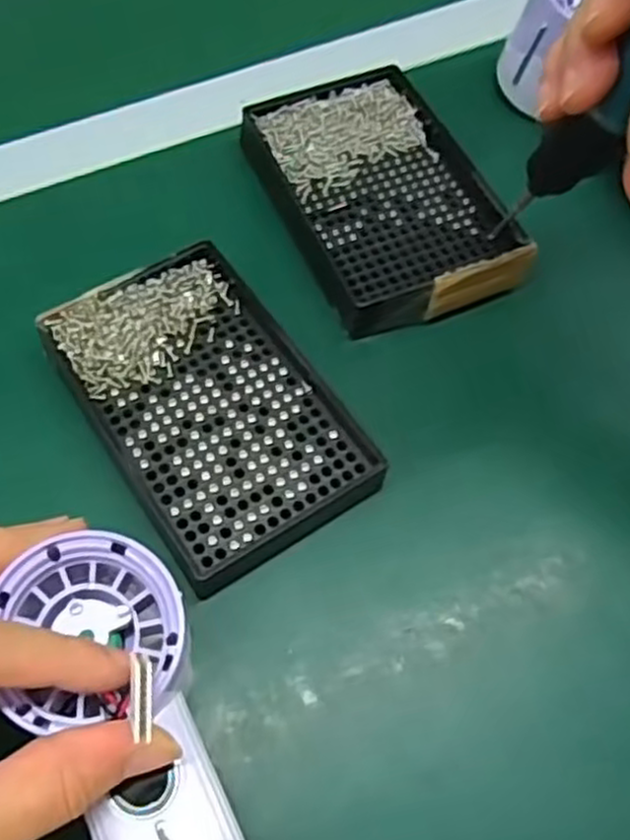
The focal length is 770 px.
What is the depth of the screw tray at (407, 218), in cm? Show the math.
Edge pixels: (323, 84), (454, 312)
Physical span: about 12.7 cm
Span in pixels = sqrt((454 - 323)^2 + (312 - 84)^2) = 263 px
Depth = focal length * physical span / span in pixels = 770 * 12.7 / 263 = 37.2 cm
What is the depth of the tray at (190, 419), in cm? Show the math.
Edge pixels: (133, 269), (301, 540)
Physical span: about 13.3 cm
Span in pixels = sqrt((301 - 133)^2 + (540 - 269)^2) = 319 px
Depth = focal length * physical span / span in pixels = 770 * 13.3 / 319 = 32.1 cm
